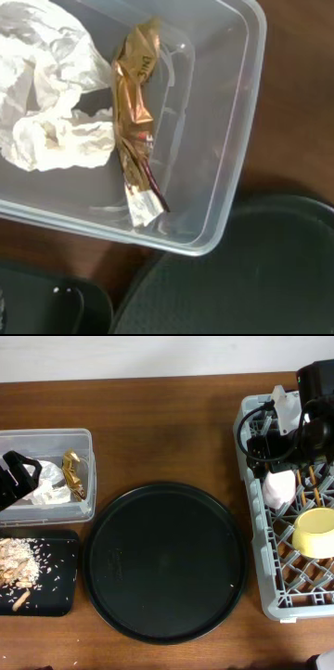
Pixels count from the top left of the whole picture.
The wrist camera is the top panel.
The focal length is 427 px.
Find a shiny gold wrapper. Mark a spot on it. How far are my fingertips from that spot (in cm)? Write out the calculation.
Where the fingertips would meet: pixel (208, 295), depth ≈ 9.5 cm
Shiny gold wrapper: pixel (136, 105), depth ≈ 32.7 cm
Forward = object depth - fingertip depth = 32.7 - 9.5 = 23.2 cm
Right of the fingertips ≈ -5.8 cm
Down from the fingertips ≈ -6.4 cm
Total distance = √(forward² + right² + down²) = √(23.2² + (-5.8)² + (-6.4)²) = 24.8 cm
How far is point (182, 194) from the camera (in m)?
0.323
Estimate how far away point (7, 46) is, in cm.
27.3
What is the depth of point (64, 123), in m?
0.294
